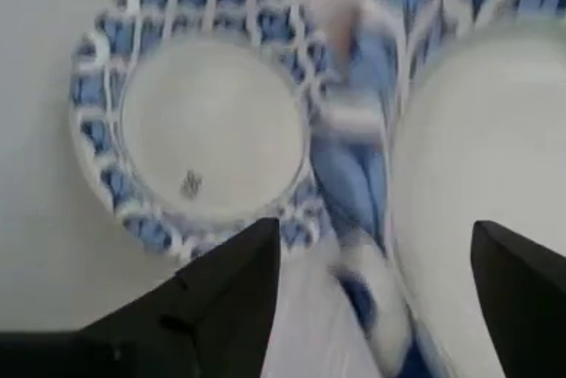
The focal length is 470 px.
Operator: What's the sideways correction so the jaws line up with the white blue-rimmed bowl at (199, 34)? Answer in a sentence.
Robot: The horizontal offset in the image from the tool tip to the white blue-rimmed bowl at (199, 34) is 9.1 cm to the left.
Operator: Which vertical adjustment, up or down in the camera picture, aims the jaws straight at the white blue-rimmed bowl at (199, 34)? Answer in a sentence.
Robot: To aim directly at the white blue-rimmed bowl at (199, 34), the end effector must shift, in its own camera frame, up.
